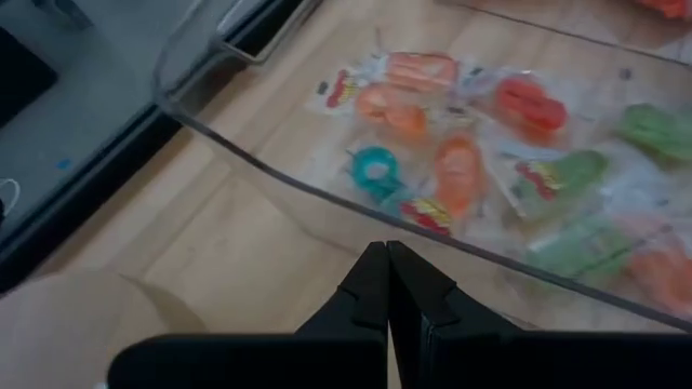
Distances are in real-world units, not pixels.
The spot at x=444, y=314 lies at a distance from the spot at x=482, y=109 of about 180 millimeters.
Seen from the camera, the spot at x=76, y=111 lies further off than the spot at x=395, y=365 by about 1481 millimeters.
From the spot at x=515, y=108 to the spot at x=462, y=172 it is 55 millimeters.
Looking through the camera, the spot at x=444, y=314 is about 62 millimeters away.
